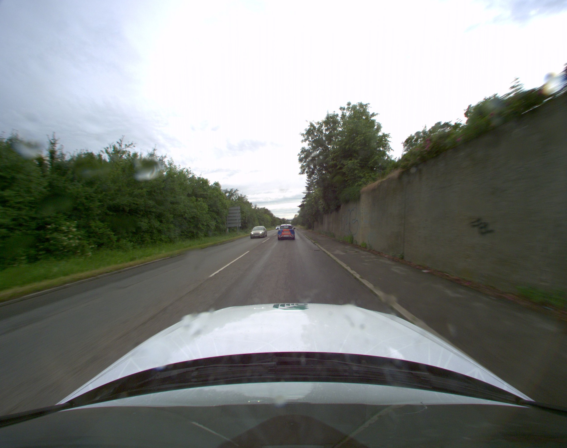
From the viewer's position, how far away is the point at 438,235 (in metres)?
5.85

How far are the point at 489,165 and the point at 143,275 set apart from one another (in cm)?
994

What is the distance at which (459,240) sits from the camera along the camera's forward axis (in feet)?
16.8

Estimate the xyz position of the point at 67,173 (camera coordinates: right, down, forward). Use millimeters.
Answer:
(-12969, -2886, 12524)

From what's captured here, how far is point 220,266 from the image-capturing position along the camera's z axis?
25.6 ft

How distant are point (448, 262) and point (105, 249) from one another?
53.7 ft

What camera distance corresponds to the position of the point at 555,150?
3.33 meters

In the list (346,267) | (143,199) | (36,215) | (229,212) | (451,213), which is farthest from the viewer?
(229,212)

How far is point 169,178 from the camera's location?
1776 centimetres

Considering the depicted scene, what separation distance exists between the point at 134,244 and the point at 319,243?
13.4 meters

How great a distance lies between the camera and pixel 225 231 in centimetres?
3730

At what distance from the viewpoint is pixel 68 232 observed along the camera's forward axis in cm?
1045

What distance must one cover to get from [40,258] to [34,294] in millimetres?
6375

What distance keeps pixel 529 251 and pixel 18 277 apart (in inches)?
531

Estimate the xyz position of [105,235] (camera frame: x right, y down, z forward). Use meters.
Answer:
(-11.22, 0.79, 13.05)

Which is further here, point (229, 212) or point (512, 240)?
point (229, 212)

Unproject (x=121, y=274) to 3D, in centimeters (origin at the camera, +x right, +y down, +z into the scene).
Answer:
(-584, 181, 747)

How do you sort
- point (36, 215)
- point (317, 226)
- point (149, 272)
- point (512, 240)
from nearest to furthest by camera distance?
point (512, 240)
point (149, 272)
point (36, 215)
point (317, 226)

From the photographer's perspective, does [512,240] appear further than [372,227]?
No

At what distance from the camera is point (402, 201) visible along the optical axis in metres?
7.89

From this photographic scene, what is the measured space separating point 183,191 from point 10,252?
14.6 m

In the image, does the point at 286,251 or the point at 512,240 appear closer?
the point at 512,240

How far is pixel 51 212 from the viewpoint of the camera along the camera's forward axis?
9.63 metres
